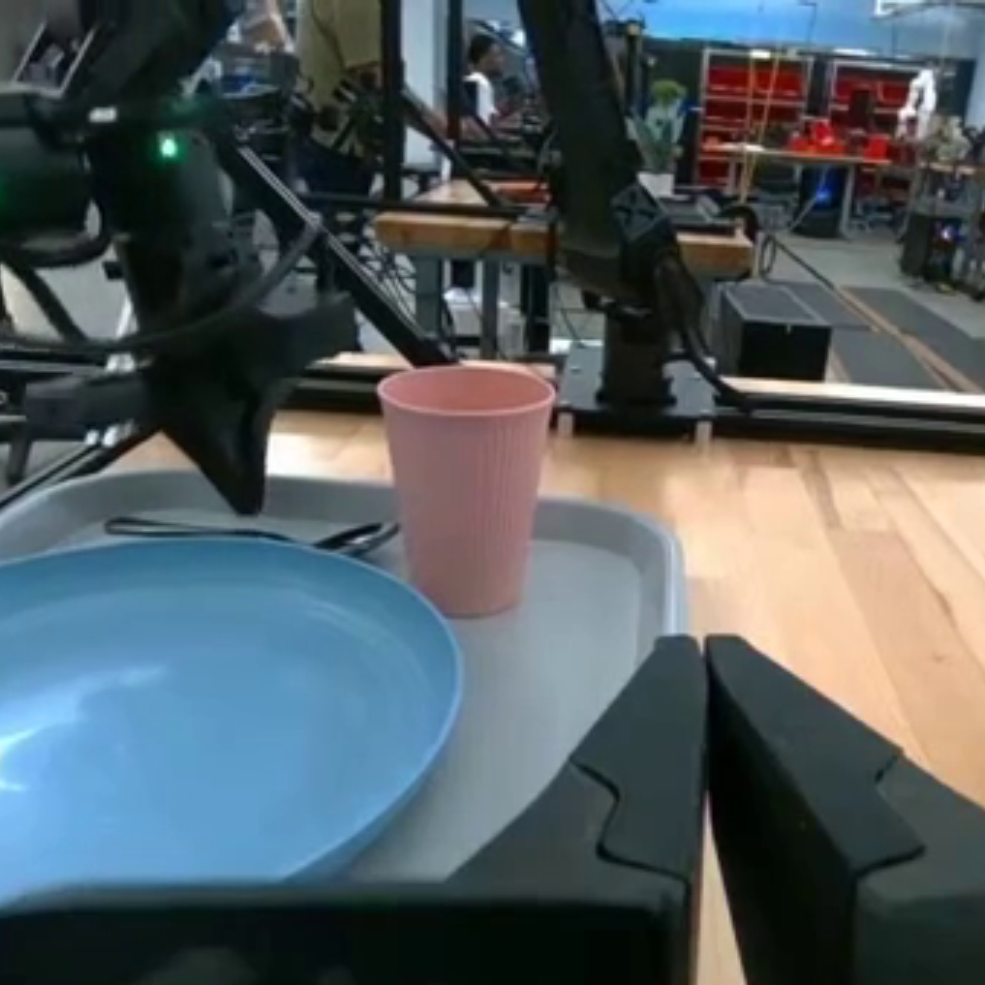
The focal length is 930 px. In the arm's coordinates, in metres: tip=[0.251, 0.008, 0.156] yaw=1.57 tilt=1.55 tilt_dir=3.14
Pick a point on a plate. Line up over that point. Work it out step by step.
Plate: pixel (143, 713)
Going straight down, the gripper lands: below the image
Gap right in the image ~ -0.192 m
Gap up in the image ~ 0.213 m
Image right, in the arm's axes = (cos(yaw), sin(yaw)) = (cos(1.57), sin(1.57)) = (0.001, 1.000)
Image up, in the arm's axes = (-sin(yaw), cos(yaw)) = (-1.000, 0.001)
Move = gap right * image right + gap up * image up = -0.192 * (0.001, 1.000) + 0.213 * (-1.000, 0.001) = (-0.213, -0.192) m
Target = tip + move = (0.251, 0.008) + (-0.213, -0.192) = (0.038, -0.184) m
Length of the move = sqrt((-0.213)**2 + (-0.192)**2) = 0.287 m
Lined up already (within 0.02 m)? 0.287 >= 0.02, so no
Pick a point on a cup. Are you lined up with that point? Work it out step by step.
Cup: pixel (451, 518)
Going straight down, the gripper lands: below the image
Gap right in the image ~ -0.087 m
Gap up in the image ~ 0.308 m
Image right, in the arm's axes = (cos(yaw), sin(yaw)) = (cos(1.57), sin(1.57)) = (0.001, 1.000)
Image up, in the arm's axes = (-sin(yaw), cos(yaw)) = (-1.000, 0.001)
Move = gap right * image right + gap up * image up = -0.087 * (0.001, 1.000) + 0.308 * (-1.000, 0.001) = (-0.308, -0.087) m
Target = tip + move = (0.251, 0.008) + (-0.308, -0.087) = (-0.057, -0.079) m
Length of the move = sqrt((-0.308)**2 + (-0.087)**2) = 0.320 m
Lined up (within 0.02 m)? 0.320 >= 0.02, so no
